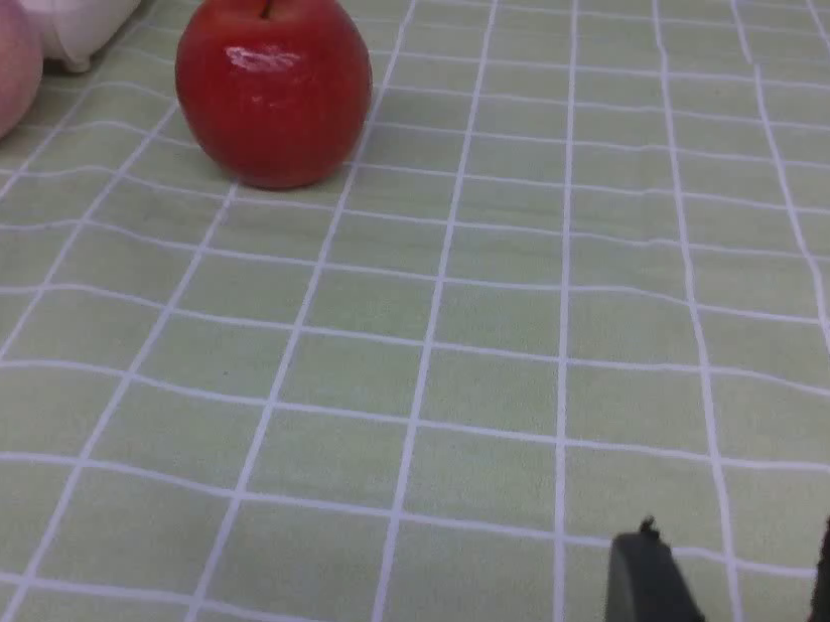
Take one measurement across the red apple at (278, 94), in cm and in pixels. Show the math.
Actual size ≈ 7.8 cm
Endpoints: (177, 94), (371, 94)
Size in pixels = 371 − 177 = 194 px
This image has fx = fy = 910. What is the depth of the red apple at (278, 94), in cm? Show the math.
Depth = focal length × actual size ÷ size in pixels = 910 × 7.8 ÷ 194 = 36.6 cm
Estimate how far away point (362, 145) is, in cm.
42.7
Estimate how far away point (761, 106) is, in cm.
45.8
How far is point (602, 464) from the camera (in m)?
0.283
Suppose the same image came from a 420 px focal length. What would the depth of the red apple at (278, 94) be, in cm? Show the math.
Depth = focal length × actual size ÷ size in pixels = 420 × 7.8 ÷ 194 = 16.9 cm
